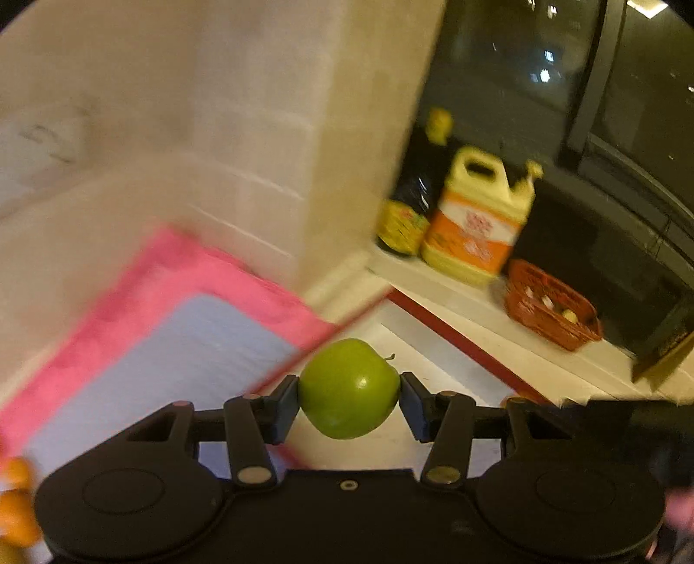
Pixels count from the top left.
Can you tell me which is farther away, the dark bottle or the surface at <273, 314>?
the dark bottle
From the camera's point of view, is the yellow jug or the surface at <98, 302> farther away?
the yellow jug
Quick check: how far is the pink-bordered mat located at <182, 313> from the surface at <212, 290>?
2.0 inches
Which of the surface at <184, 527> and the surface at <605, 166> is at the greater distance from the camera?
the surface at <605, 166>
